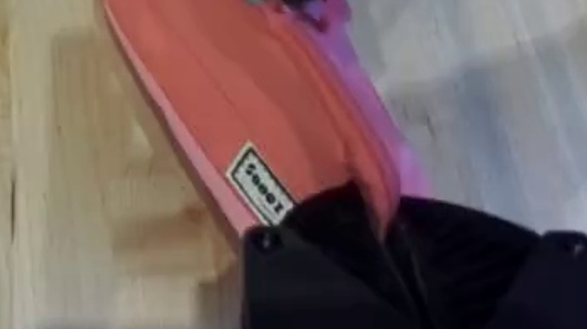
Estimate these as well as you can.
Work out how far the surface at (286, 153) is from the camera's viewpoint. Answer: I'd estimate 210mm.
Work out how far the white label seen at (259, 185) is from the camera's viewpoint. Answer: I'd estimate 219mm.
Work out how far the surface at (567, 93) is from the camera's viewpoint. Answer: I'd estimate 350mm.
